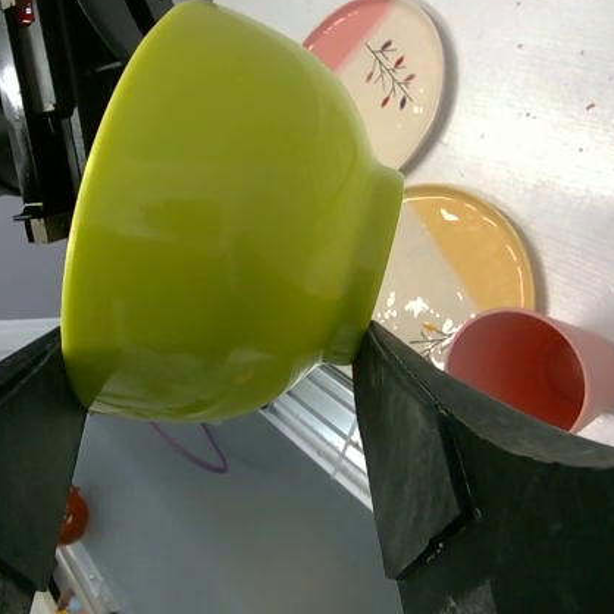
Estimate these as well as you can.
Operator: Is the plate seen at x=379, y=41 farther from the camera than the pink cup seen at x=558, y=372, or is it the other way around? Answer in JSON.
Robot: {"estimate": "plate"}
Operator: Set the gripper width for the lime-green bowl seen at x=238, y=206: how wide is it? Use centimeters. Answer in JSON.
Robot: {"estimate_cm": 6.6}
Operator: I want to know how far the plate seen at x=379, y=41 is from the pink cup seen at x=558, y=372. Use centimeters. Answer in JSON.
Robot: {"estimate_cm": 36.2}
